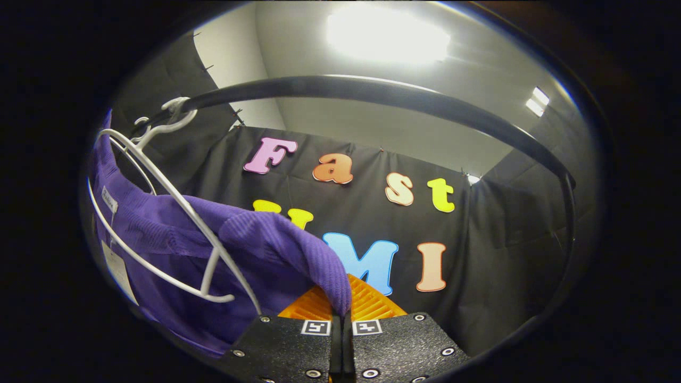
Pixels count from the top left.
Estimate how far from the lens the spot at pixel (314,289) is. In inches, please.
Around 4.2 inches
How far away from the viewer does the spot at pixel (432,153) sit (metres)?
Around 2.422 metres
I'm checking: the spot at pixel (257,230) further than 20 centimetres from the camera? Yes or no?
No
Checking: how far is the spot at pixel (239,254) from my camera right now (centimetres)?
Around 13.0 centimetres
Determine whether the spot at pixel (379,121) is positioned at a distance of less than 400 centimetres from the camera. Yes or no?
Yes
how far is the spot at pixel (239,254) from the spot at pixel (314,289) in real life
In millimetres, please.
Around 80 millimetres
